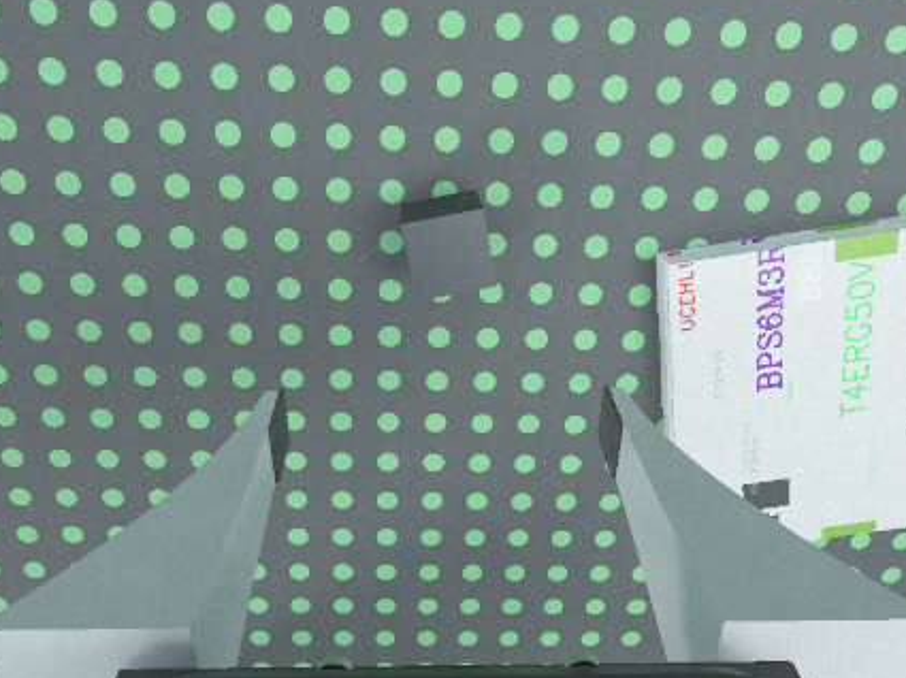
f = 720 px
Please report the up or down distance, in the wrist camera image, between the gripper's pointing line and the cube.
Up 1.3 cm.
Relative to my gripper, is the book on the left or the right?
A. left
B. right
B
What's the camera depth reading for the cube?
A. 38.2 cm
B. 111.9 cm
C. 22.3 cm
D. 65.4 cm
C
Is the gripper going to be short of the book even after moving 10 cm in the direction it points?
A. Yes
B. No
B
What side-to-side motion aligns the claw with the spot at (x=855, y=538)?
A. right 17.6 cm
B. left 17.6 cm
A
